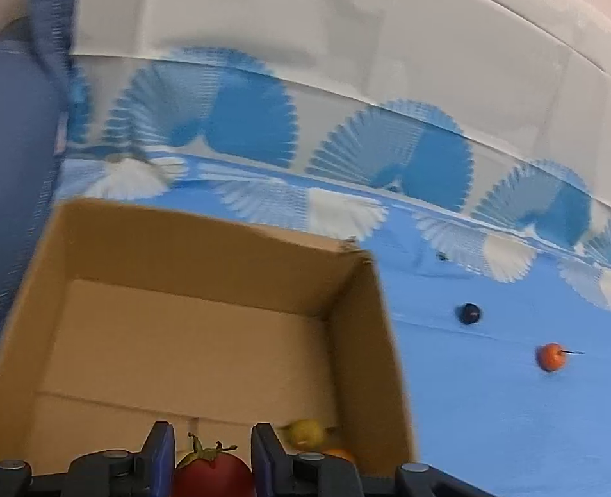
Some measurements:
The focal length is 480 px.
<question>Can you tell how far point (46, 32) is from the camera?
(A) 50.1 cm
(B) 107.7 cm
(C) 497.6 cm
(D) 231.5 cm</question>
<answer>A</answer>
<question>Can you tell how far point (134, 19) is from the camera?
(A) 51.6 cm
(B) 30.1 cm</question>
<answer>A</answer>
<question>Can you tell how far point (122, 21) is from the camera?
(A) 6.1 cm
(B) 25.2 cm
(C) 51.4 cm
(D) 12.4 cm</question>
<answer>C</answer>
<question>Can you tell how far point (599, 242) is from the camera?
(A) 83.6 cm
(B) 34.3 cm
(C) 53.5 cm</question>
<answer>A</answer>
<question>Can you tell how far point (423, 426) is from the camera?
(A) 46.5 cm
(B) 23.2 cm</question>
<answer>A</answer>
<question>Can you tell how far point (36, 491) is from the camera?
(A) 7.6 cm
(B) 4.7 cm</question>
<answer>A</answer>
